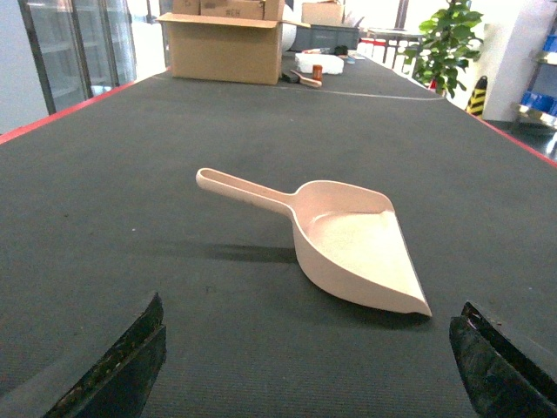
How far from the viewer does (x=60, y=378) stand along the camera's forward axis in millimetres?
66

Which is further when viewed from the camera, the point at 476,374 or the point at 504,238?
the point at 504,238

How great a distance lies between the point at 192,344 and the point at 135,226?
0.228 m

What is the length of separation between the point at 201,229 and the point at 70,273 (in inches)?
6.57

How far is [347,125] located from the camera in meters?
1.021

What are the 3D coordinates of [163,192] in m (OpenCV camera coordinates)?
(-0.205, -0.040, 0.582)

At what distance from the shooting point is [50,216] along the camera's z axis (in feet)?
1.640

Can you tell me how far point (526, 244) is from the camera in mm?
518

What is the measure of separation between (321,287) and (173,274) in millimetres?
173

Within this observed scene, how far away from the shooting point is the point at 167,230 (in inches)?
19.15

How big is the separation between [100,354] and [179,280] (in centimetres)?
34.2

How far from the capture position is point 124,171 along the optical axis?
25.49 inches

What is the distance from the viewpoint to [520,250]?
502 mm

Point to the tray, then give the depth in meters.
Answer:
[353,252], 0.462 meters

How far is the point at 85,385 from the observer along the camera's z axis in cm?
6.6

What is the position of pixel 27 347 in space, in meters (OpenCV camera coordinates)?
(-0.235, 0.120, 0.314)

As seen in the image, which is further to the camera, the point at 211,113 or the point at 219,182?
the point at 211,113

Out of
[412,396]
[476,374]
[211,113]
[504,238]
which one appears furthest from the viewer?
[211,113]
